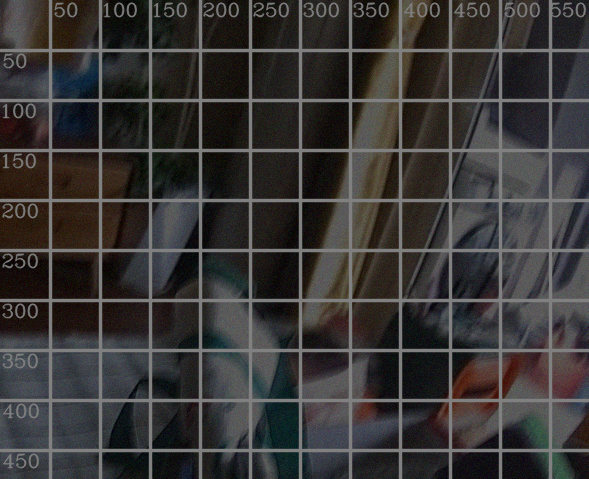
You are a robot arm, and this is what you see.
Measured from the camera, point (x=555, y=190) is two hundred fifty-six centimetres away.
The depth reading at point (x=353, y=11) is one hundred seventy-eight centimetres.
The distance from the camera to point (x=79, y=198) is one hundred sixty-four centimetres.
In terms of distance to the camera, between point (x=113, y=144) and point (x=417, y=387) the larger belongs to point (x=113, y=144).
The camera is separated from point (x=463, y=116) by one hundred eighty centimetres.
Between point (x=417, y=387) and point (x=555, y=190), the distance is two hundred twenty-four centimetres.
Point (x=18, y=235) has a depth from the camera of one hundred fifty-seven centimetres.
